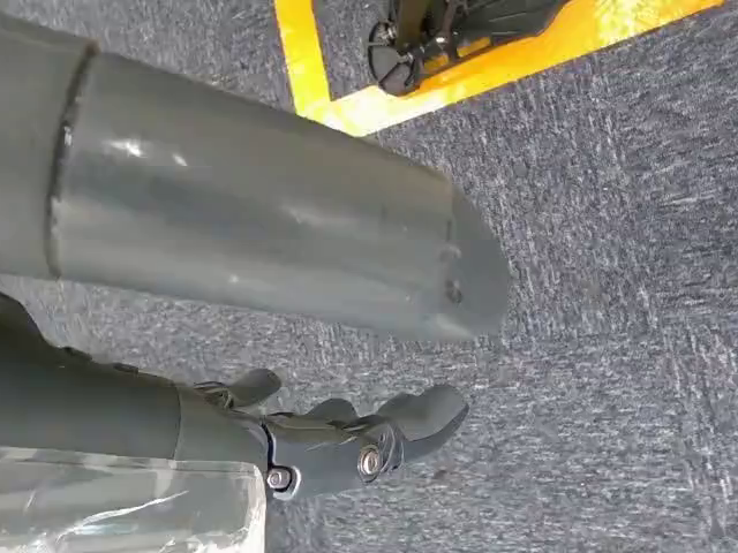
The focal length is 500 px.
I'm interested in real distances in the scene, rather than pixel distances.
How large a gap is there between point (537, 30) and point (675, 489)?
0.512 m

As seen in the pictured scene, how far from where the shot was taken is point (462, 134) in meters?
0.609

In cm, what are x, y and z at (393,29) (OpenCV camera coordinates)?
(2.6, -26.8, 54.4)

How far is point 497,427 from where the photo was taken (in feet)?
2.071

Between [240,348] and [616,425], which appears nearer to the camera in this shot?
[616,425]

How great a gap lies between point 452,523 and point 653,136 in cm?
52.6

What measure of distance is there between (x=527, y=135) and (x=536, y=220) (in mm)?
96

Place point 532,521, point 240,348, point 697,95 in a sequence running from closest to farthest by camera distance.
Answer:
point 697,95 → point 532,521 → point 240,348

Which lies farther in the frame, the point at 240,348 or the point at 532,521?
the point at 240,348

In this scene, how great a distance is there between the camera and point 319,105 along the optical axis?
0.699 m

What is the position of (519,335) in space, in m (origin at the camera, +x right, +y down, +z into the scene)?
(0.177, 0.071, 0.605)

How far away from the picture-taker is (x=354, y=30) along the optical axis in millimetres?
664

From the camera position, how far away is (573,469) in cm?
59.6

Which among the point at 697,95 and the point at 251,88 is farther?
the point at 251,88

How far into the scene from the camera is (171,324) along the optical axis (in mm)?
875

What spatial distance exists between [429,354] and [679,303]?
11.09 inches

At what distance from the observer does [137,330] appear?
3.011 feet

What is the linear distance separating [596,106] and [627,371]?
0.936 ft

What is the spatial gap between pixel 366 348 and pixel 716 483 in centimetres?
41.5

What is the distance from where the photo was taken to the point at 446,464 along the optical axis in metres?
0.667

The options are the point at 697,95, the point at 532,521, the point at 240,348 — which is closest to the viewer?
the point at 697,95

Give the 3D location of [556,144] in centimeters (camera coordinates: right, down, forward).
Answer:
(20.4, -14.5, 56.1)

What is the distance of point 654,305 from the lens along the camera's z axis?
539mm
